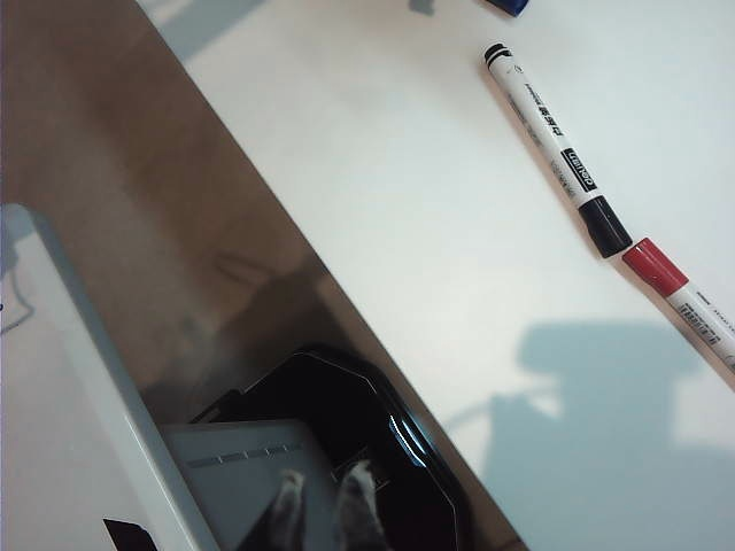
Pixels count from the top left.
Tell me the distance from the camera to the point at column 247, row 450. No need to be exact.
Roughly 0.7 meters.
At what distance from the camera does the point at column 10, row 36 appear? No need to be exact.
Depth: 1.7 meters.
what is distance of the point at column 97, row 237 to the camera
No need to be exact.
That's 1.4 meters.
From this vantage point, how far off is the point at column 54, row 106? No need to be exact.
The camera is 1.6 meters from the point at column 54, row 106.
